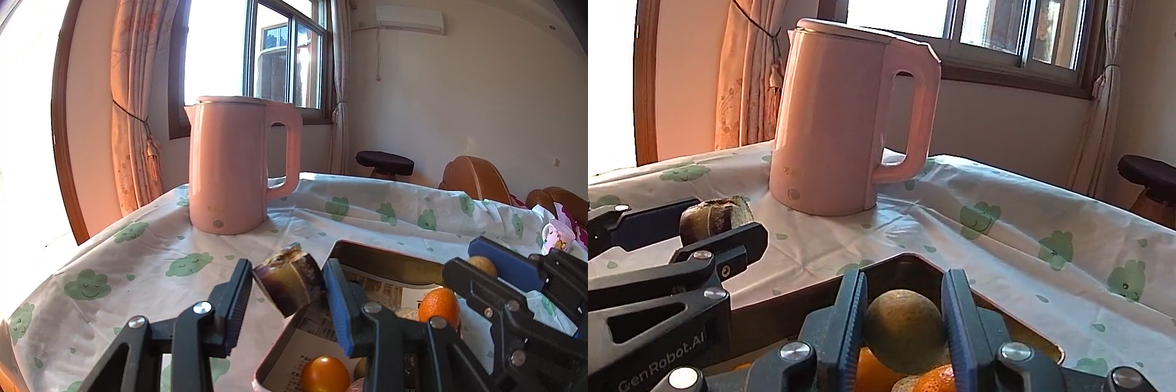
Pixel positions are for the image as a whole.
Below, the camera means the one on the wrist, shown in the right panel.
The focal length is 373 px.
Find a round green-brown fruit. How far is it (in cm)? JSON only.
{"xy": [906, 330], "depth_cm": 10.2}
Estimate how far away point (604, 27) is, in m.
0.720
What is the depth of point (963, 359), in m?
0.080
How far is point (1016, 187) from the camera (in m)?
0.442
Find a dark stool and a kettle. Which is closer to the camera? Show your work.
Dark stool: at (1163, 185), depth ≈ 160.0 cm
Kettle: at (836, 124), depth ≈ 40.1 cm
Compare the depths: 40.1 < 160.0
Closer: kettle
